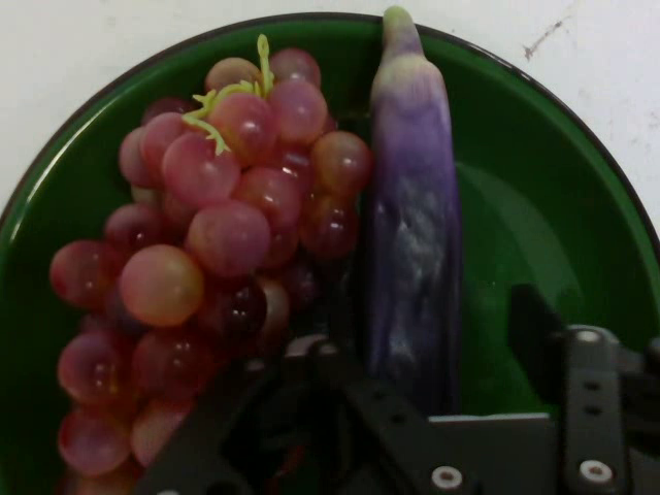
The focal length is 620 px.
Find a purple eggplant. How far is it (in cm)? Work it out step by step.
Position in the image: (413, 237)
Edges: (368, 209), (459, 211)
Span in pixels = sqrt((459 - 368)^2 + (211 - 209)^2) = 91 px
True span ≈ 2.8 cm
Distance from the camera = focal length * true span / span in pixels = 620 * 2.8 / 91 = 19.1 cm
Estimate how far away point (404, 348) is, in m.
0.179
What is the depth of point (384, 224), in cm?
18.9
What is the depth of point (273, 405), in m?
0.136
